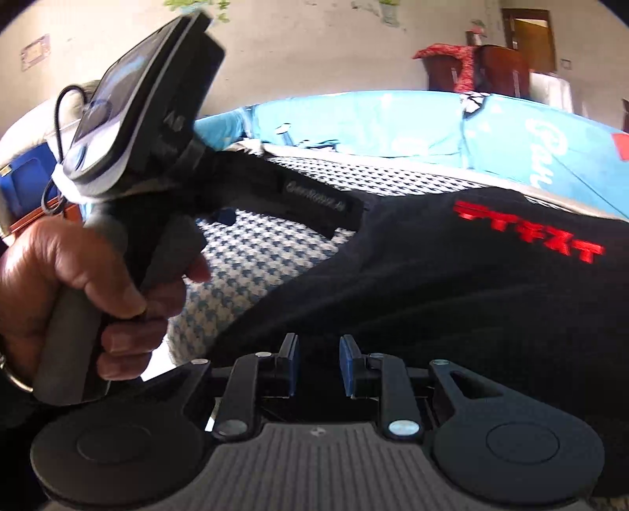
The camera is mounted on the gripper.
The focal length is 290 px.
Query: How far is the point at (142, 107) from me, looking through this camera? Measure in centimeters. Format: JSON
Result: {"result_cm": 8.5}
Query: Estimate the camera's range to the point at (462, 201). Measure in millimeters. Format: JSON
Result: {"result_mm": 331}
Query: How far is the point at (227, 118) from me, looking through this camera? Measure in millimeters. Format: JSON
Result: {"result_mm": 817}
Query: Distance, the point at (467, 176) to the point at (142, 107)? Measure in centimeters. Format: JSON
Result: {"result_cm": 49.5}
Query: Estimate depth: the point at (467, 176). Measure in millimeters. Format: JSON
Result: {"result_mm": 440}
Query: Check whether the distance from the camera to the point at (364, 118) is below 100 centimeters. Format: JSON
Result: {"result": true}
